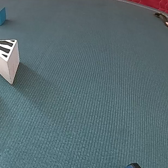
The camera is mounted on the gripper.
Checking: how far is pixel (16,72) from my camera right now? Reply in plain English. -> The depth at pixel (16,72) is 169mm.
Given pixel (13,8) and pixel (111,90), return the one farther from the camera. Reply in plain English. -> From the camera's viewpoint, the farther of pixel (13,8) and pixel (111,90) is pixel (13,8).
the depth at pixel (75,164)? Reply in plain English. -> In this image, the depth of pixel (75,164) is roughly 107mm.
